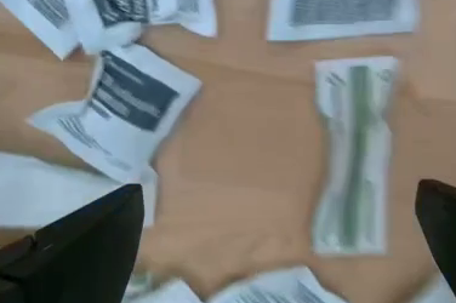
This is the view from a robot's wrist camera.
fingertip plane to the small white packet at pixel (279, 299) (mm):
47
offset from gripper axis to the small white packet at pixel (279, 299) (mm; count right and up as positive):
(8, -83)
